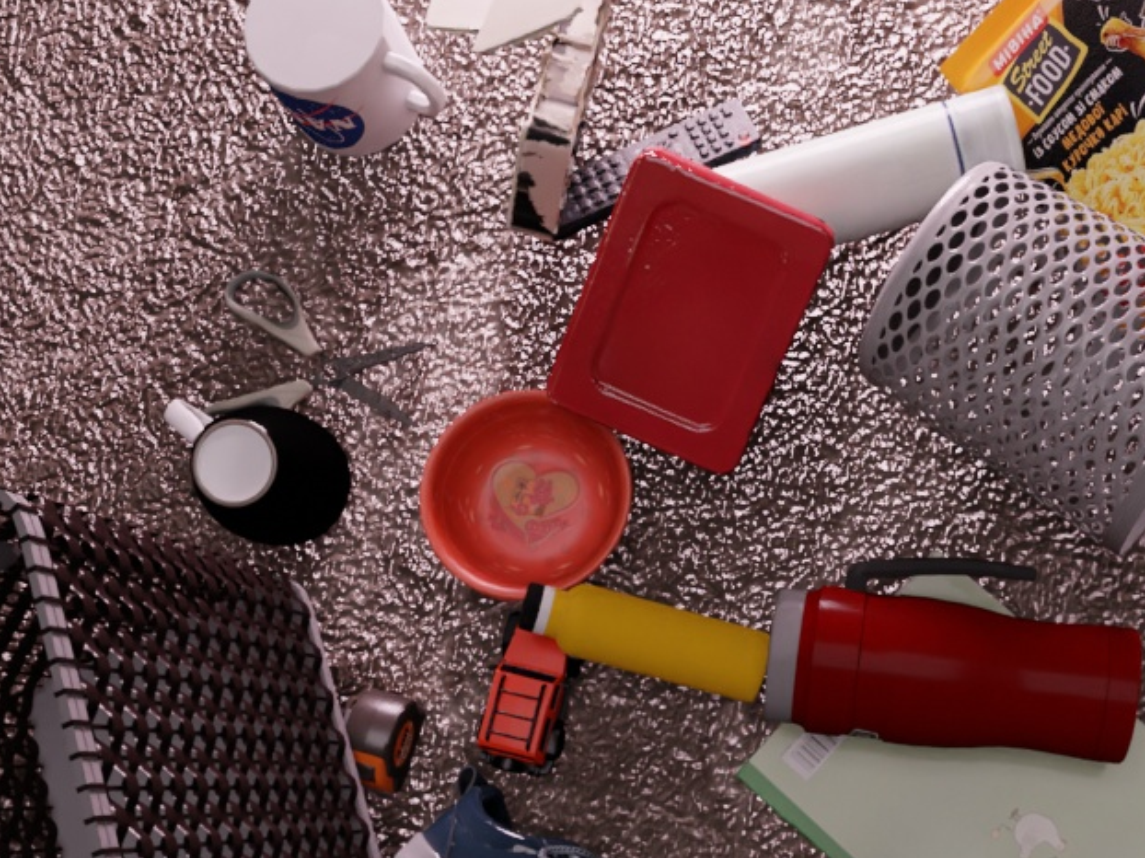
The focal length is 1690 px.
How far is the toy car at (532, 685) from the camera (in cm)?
100.8
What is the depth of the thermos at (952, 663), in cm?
94.5
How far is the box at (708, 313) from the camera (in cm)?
97.5
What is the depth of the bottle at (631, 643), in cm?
98.6
